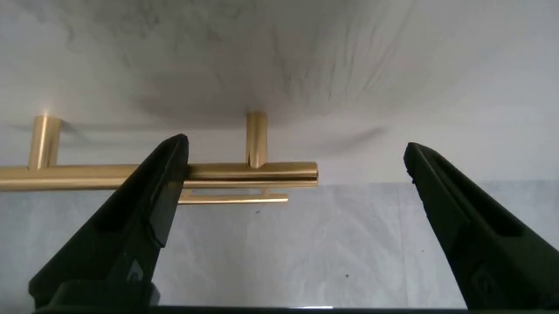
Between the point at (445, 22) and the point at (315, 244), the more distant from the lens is the point at (315, 244).
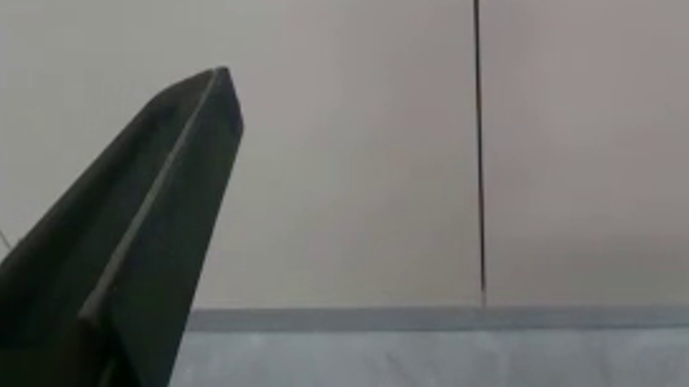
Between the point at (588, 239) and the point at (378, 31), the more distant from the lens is the point at (588, 239).
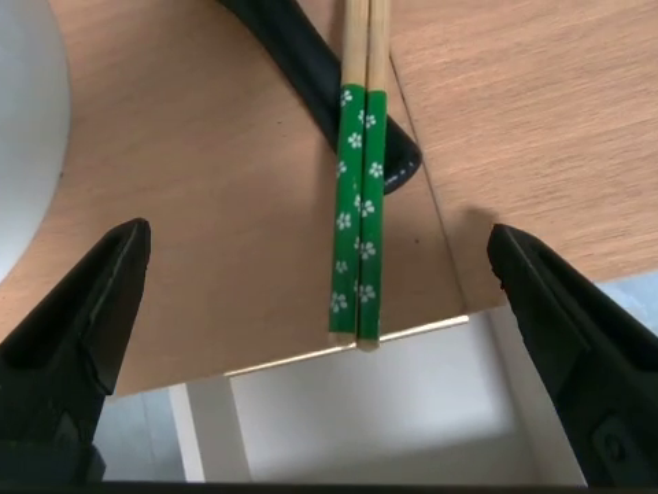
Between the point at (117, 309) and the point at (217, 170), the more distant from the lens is the point at (217, 170).
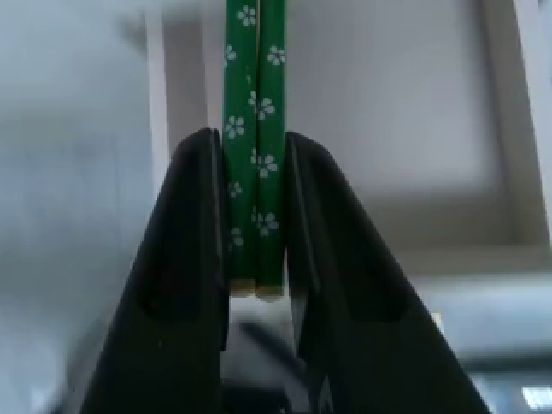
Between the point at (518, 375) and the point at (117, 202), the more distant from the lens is the point at (117, 202).
